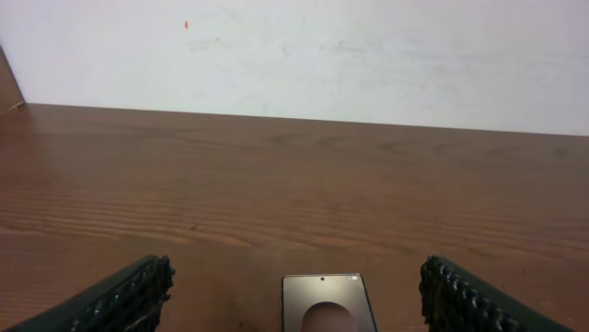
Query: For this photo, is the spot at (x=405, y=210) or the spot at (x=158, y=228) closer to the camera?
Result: The spot at (x=158, y=228) is closest.
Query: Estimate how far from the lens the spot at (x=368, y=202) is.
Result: Estimated at 396mm.
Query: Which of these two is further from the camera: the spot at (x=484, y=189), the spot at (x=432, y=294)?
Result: My answer is the spot at (x=484, y=189).
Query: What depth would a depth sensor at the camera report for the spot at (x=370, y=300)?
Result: Looks like 272mm.
